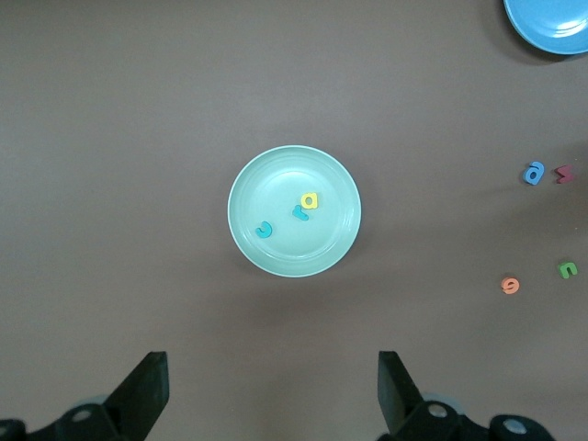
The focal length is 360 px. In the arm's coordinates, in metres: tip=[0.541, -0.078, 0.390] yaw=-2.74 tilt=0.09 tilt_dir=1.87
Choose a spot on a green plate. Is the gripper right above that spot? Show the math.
Green plate: pixel (307, 241)
Spot straight below the gripper: (292, 219)
Offset right in the image ≈ 0.021 m
Offset up in the image ≈ -0.034 m
Image right, in the arm's axes = (cos(yaw), sin(yaw)) = (cos(-2.74), sin(-2.74)) = (-0.920, -0.391)
Image up, in the arm's axes = (-sin(yaw), cos(yaw)) = (0.391, -0.920)
Move = offset right · image right + offset up · image up = 0.021 · (-0.920, -0.391) + (-0.034) · (0.391, -0.920) = (-0.033, 0.023) m
Goal = tip + move = (0.541, -0.078) + (-0.033, 0.023) = (0.508, -0.055) m
Length of the move = √((-0.033)² + 0.023²) = 0.040 m
Lined up (within 0.02 m)? 0.040 ≥ 0.02, so no
